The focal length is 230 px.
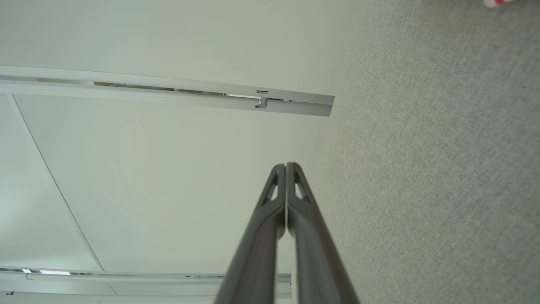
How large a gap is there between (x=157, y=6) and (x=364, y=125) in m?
0.617

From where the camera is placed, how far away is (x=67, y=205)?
97.0cm

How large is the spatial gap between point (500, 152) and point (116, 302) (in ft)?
5.633

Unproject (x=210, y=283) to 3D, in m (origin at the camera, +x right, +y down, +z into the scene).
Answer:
(-0.320, 0.717, 1.251)

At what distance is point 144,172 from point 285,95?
24.07 inches

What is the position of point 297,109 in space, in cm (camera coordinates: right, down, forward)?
(9.5, -14.3, 76.1)

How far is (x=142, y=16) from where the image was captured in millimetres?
598

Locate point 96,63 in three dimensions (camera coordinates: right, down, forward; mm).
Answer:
(-502, -255, 662)

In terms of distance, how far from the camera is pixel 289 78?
2.275 ft

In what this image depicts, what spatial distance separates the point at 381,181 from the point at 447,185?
2.93 inches

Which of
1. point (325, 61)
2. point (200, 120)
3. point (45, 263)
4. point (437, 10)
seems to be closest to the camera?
point (437, 10)

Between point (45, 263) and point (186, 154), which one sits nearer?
point (186, 154)

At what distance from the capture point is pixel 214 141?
32.42 inches

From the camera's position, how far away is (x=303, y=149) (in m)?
0.848

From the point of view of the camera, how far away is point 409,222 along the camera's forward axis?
0.605 feet

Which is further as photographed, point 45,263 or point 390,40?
point 45,263

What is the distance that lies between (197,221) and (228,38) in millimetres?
781

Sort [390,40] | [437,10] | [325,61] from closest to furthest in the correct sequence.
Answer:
1. [437,10]
2. [390,40]
3. [325,61]

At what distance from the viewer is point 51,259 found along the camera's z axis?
1175mm

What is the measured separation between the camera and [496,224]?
119 millimetres

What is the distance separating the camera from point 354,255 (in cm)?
27.1

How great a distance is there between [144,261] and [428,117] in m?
1.425

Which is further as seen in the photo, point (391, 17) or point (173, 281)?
point (173, 281)
